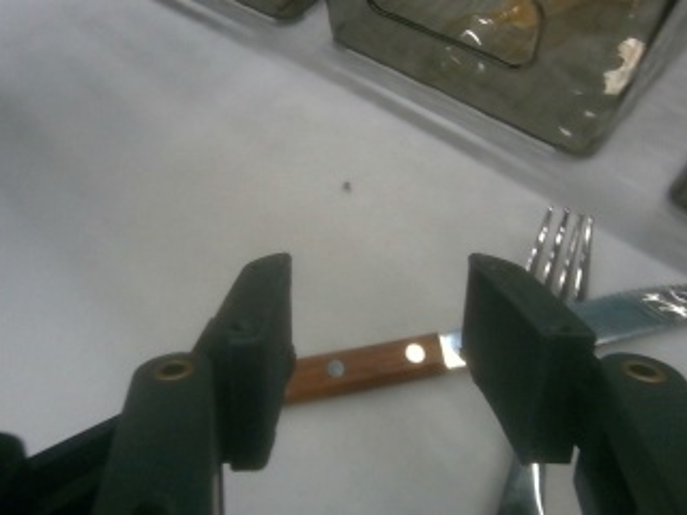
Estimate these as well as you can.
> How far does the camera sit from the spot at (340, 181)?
20.9 cm
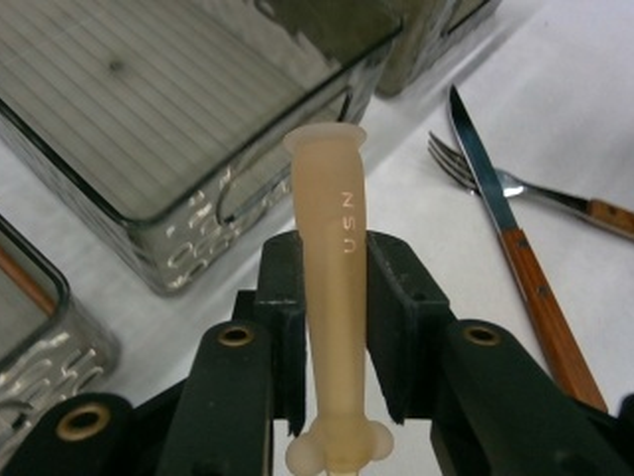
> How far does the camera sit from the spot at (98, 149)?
22.2 cm
